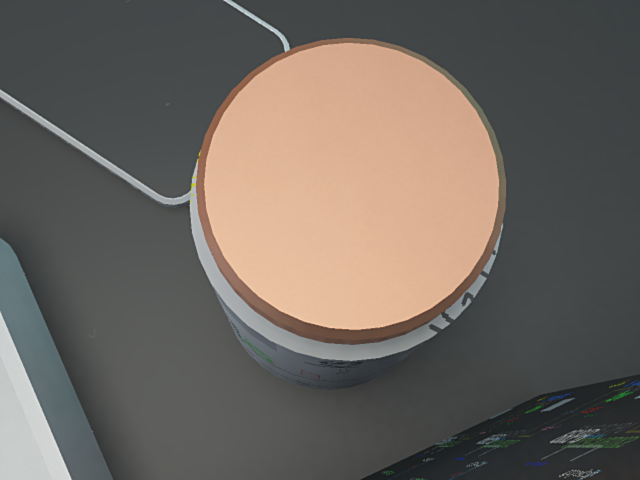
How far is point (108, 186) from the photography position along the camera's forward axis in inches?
15.12

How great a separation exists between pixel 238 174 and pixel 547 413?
110 millimetres

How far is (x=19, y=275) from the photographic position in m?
0.366

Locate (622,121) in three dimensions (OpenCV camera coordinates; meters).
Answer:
(0.113, -0.044, 0.395)

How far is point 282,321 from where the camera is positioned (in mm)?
225

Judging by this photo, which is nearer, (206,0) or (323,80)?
(323,80)

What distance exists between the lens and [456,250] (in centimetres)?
22.7

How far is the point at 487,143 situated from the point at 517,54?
17.8 cm

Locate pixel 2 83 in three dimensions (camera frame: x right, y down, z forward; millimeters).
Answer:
(-115, -57, 382)

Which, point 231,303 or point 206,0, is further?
point 206,0

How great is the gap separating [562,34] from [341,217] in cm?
20.7

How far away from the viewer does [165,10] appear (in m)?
0.389

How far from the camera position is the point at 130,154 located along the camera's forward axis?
37.8cm

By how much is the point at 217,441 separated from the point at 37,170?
118mm

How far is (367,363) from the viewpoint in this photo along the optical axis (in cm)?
25.6

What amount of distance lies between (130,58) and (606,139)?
0.179m

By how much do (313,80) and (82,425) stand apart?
6.84 inches

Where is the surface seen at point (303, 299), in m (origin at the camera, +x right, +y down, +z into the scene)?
(-0.004, 0.013, 0.224)

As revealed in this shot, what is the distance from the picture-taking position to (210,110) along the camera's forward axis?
38.2cm

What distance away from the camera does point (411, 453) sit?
0.369 m
